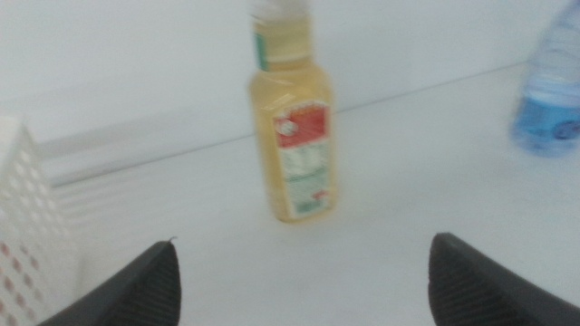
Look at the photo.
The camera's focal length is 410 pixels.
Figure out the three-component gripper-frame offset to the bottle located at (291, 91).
0.003 m to the left, 0.010 m up, 0.194 m forward.
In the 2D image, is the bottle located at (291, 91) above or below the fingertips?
Above.
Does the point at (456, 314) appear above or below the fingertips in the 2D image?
Below.
